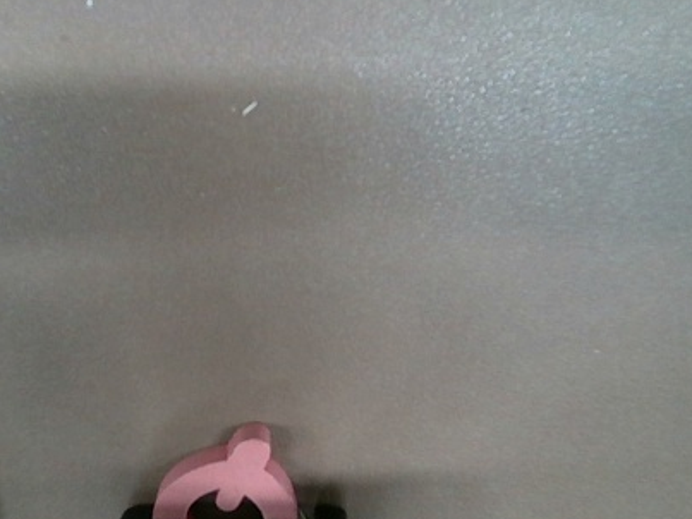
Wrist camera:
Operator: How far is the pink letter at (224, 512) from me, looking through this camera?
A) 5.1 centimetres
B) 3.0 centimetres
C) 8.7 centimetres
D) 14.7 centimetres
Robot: D) 14.7 centimetres
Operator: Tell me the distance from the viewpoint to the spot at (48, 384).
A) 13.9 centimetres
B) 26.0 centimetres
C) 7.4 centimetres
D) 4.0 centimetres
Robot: A) 13.9 centimetres
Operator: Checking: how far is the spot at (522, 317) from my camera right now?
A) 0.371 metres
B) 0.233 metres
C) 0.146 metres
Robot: C) 0.146 metres
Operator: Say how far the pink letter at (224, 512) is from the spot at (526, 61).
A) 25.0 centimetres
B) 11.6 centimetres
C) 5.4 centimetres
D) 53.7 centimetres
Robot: B) 11.6 centimetres
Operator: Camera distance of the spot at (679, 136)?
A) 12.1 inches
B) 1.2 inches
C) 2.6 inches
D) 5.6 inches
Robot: D) 5.6 inches
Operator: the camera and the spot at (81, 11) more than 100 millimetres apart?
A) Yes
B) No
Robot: A) Yes
